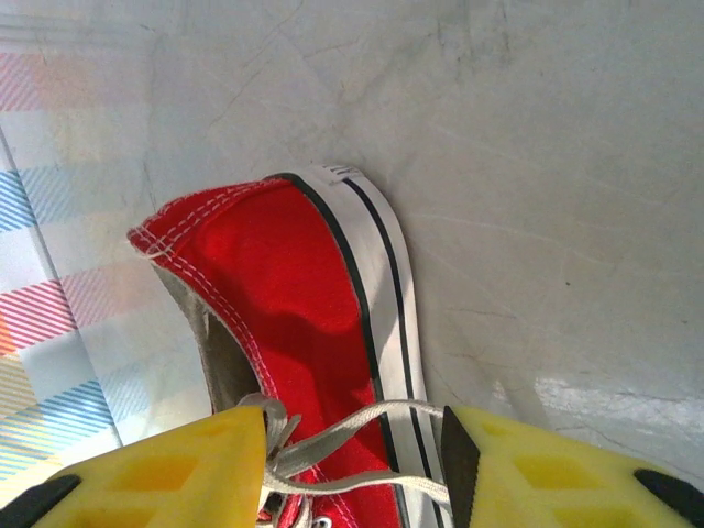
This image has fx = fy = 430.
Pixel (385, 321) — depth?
14.1 centimeters.
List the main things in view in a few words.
Red shoe, yellow gripper fingers, grey surface, checkered cloth
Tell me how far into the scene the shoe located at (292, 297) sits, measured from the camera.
13.1 centimeters.
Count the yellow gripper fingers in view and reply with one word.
Two
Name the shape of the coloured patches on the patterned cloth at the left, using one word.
Square
